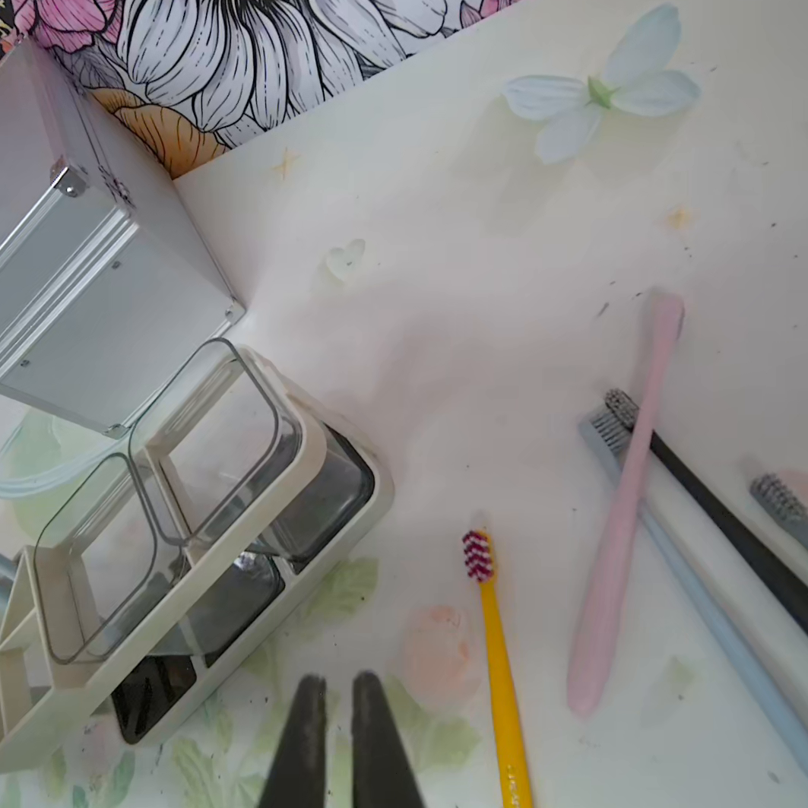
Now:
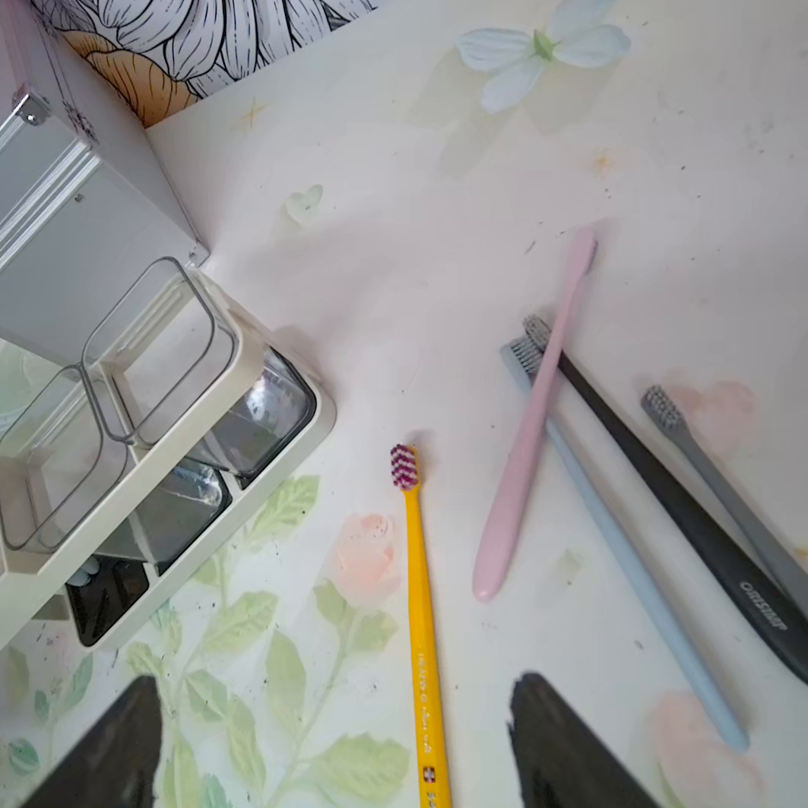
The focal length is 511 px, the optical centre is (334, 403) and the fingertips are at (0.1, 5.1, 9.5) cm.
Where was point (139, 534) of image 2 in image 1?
[187, 628]
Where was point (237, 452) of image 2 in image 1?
[290, 535]
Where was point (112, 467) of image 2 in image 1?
[166, 571]
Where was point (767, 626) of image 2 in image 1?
out of view
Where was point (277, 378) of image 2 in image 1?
[335, 460]
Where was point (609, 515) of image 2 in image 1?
[726, 623]
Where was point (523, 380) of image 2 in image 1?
[609, 460]
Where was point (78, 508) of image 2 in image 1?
[130, 616]
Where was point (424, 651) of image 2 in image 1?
[514, 771]
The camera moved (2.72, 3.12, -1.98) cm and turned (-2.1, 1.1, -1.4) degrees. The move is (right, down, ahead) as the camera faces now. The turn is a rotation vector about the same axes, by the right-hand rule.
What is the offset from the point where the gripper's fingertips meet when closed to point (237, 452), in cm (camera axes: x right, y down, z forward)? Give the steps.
Same point in image 1: (290, 535)
Lens distortion: small, but non-square pixels can throw off triangulation
Depth by eye ~ 30.8 cm
Right of the camera ~ -5.9 cm
Down from the camera ~ 2.8 cm
Offset = (right, down, depth) - fingertips = (-5.9, 2.8, 30.8) - (0.1, 5.1, 9.5) = (-6.0, -2.3, 21.3) cm
Between the fingers? no
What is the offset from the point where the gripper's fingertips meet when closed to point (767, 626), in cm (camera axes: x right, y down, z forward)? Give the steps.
Same point in image 1: out of view, so can't triangulate
Depth by eye ~ 19.7 cm
Right of the camera ~ 16.7 cm
Down from the camera ~ 8.0 cm
Offset = (right, down, depth) - fingertips = (16.7, 8.0, 19.7) - (0.1, 5.1, 9.5) = (16.6, 2.9, 10.2) cm
Between the fingers? no
